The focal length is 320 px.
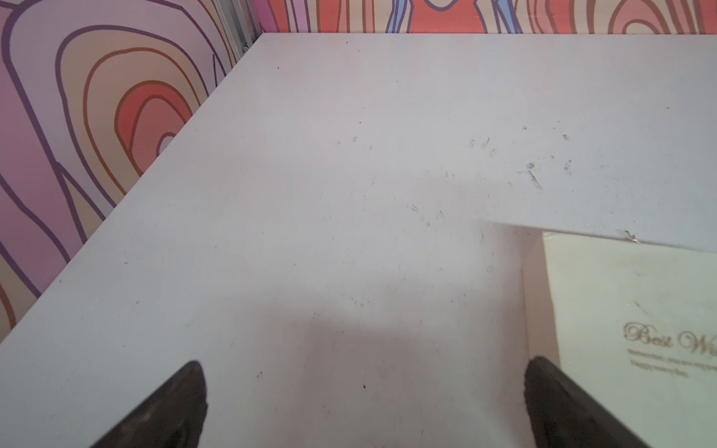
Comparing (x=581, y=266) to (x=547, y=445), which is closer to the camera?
(x=547, y=445)

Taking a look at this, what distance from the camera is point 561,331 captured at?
0.425ft

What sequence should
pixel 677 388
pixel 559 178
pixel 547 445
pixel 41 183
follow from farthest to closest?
pixel 41 183, pixel 559 178, pixel 677 388, pixel 547 445

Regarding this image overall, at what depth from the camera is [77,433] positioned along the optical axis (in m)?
0.166

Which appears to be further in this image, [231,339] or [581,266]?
[231,339]

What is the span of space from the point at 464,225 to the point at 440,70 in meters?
0.181

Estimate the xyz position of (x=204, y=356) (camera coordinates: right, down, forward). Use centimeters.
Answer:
(-8.3, 6.6, 17.9)

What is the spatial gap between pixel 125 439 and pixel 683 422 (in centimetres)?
16.3

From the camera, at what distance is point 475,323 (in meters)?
0.170

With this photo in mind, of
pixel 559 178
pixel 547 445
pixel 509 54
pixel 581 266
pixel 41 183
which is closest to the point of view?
pixel 547 445

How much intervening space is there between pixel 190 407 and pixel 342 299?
102 millimetres

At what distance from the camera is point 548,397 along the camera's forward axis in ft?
0.278

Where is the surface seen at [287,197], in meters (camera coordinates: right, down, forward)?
(-0.053, -0.020, 0.238)

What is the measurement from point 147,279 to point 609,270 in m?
0.256

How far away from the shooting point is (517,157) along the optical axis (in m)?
0.233

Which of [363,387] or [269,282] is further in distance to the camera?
[269,282]

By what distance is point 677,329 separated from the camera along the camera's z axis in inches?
4.92

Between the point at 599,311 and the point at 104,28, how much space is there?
39.8 centimetres

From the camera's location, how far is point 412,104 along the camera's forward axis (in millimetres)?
283

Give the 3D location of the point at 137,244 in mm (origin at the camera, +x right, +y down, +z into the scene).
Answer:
(-156, 13, 229)

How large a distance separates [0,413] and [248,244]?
14.4cm

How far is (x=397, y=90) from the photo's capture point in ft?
0.980

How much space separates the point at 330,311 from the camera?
18.4cm
